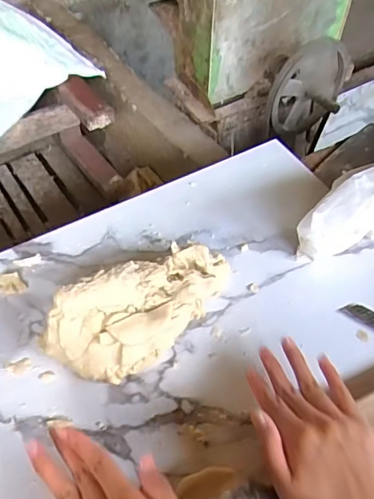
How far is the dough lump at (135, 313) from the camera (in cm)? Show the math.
Opposite edges: (45, 351), (231, 270)
Actual size ~ 18.5 cm
Size in the image = sqrt((231 - 45)**2 + (351 - 270)**2) = 203 px
Focal length ~ 490 px
Depth = focal length * actual size / size in the image = 490 * 18.5 / 203 = 44.7 cm
